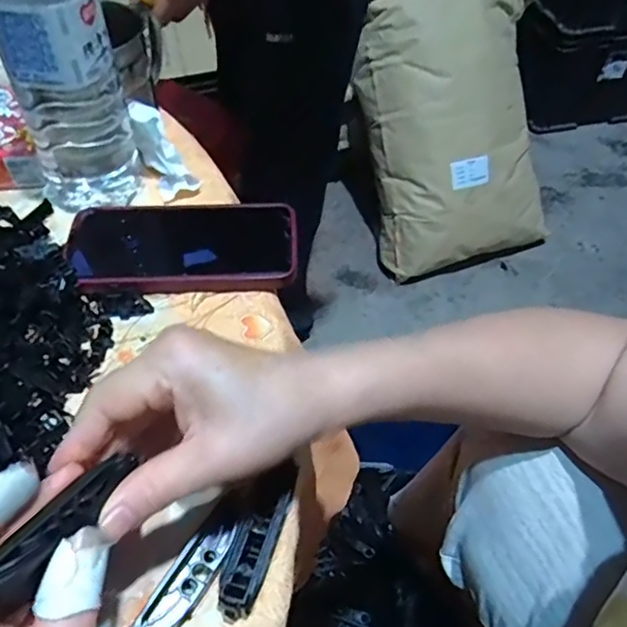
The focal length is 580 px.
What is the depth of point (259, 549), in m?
0.27
